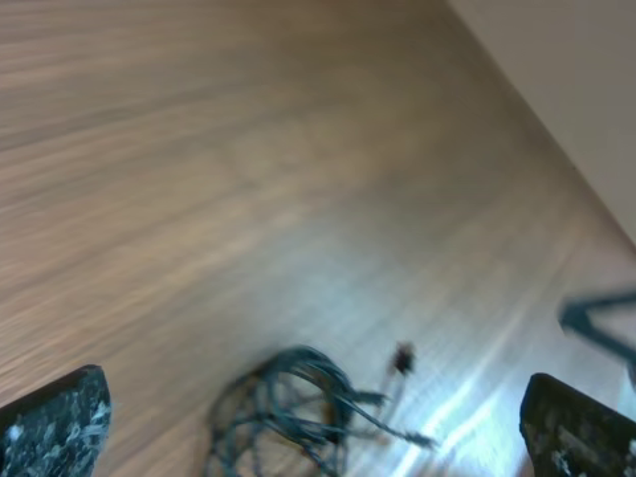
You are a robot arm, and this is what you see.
Q: Which of point [353, 225] and point [45, 354] is at the front, depth-wise?
A: point [45, 354]
Q: I need to know which is nearer the camera, point [477, 170] or point [461, 375].
A: point [461, 375]
Q: I'd like the distance from the camera to point [619, 392].
A: roughly 0.548 m
Q: Point [260, 100]: more than 0.2 m from the lens or not? Write 1 for yes and 0 for no.
A: 1
Q: Checking: how far is point [170, 252] from my camera right now?
A: roughly 0.341 m
